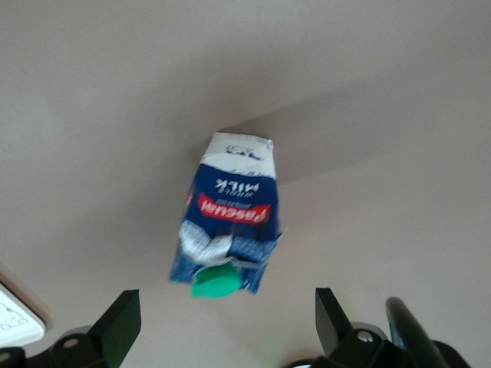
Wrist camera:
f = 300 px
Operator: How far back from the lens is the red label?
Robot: 22.1 cm
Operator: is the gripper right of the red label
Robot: no
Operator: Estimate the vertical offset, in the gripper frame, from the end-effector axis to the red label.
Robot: up by 3.1 cm
